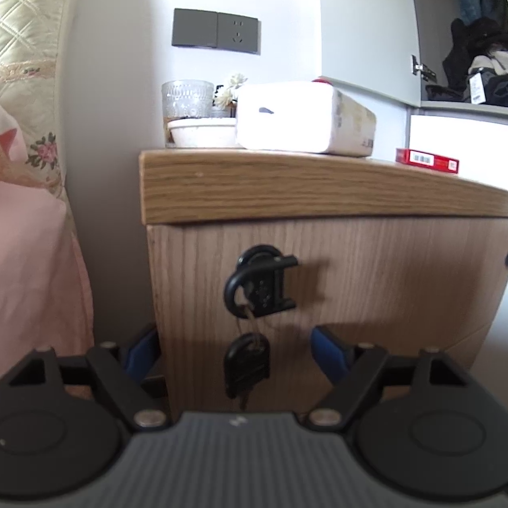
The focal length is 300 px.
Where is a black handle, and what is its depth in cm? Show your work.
Pixel: (263, 281)
Edge pixels: (258, 317), (263, 244)
Apparent size = sqrt((263 - 258)**2 + (317 - 244)**2) = 73 px
Physical size ~ 3.1 cm
Distance from the camera = focal length * physical size / apparent size = 300 * 3.1 / 73 = 12.7 cm
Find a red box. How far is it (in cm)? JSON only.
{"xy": [428, 160], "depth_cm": 32.3}
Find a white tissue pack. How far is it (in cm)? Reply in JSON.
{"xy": [298, 115], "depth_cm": 20.4}
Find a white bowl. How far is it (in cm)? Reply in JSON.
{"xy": [203, 132], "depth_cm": 27.3}
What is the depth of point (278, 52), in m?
0.504
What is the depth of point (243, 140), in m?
0.241
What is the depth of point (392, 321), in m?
0.184
